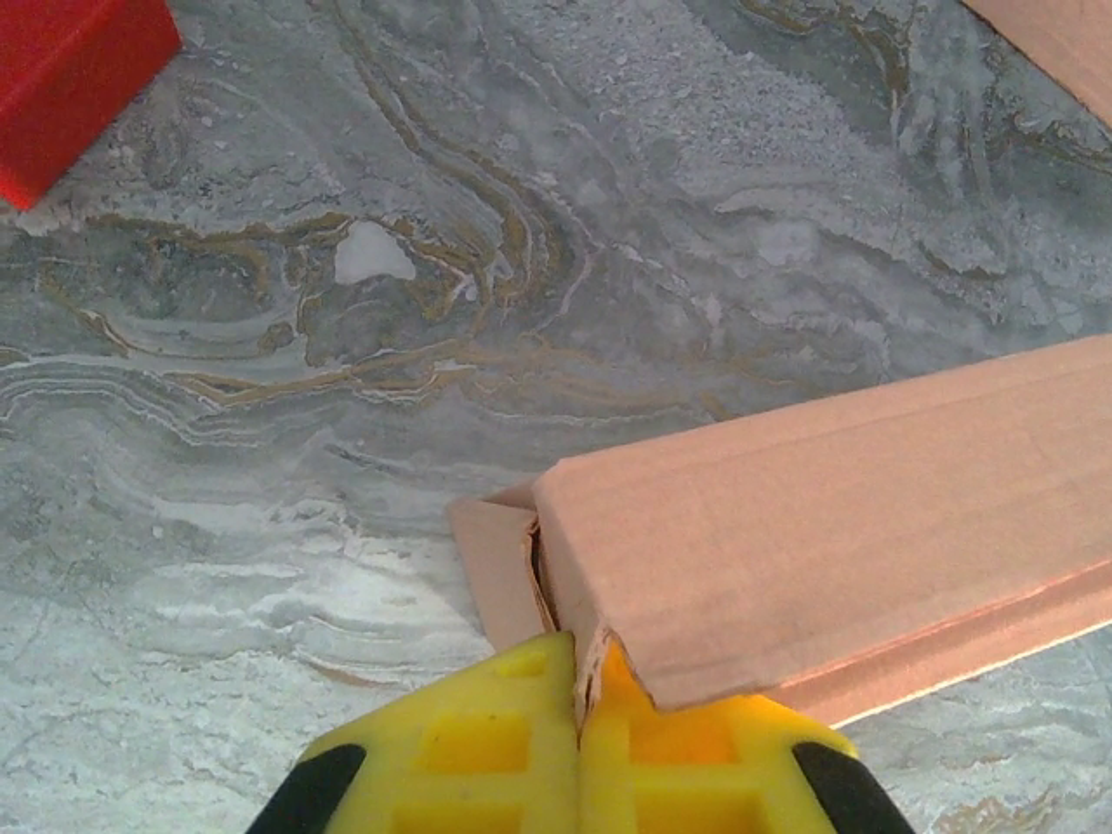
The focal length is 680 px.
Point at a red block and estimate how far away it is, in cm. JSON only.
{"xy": [79, 59], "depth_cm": 15.0}
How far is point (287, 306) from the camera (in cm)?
18.1
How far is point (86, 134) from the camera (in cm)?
16.6
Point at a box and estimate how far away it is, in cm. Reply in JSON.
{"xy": [847, 555], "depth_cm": 8.3}
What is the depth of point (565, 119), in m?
0.208
